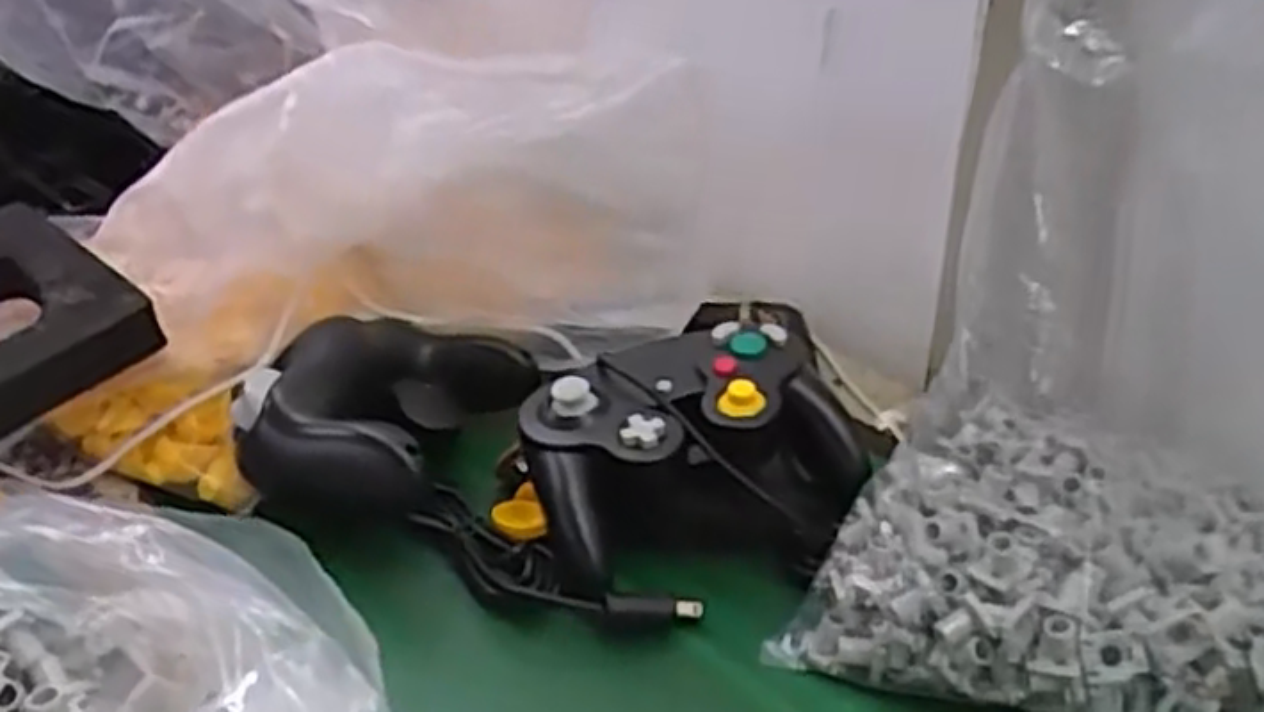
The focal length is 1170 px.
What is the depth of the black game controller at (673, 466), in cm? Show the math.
Opposite edges: (522, 451), (866, 451)
Physical span ≈ 14.9 cm
Span in the image = 866 - 522 = 344 px
Depth = focal length × physical span / span in the image = 1170 × 14.9 / 344 = 50.7 cm
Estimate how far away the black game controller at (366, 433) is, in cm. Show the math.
Opposite edges: (266, 392), (531, 392)
Physical span ≈ 12.2 cm
Span in the image = 531 - 266 = 265 px
Depth = focal length × physical span / span in the image = 1170 × 12.2 / 265 = 53.9 cm
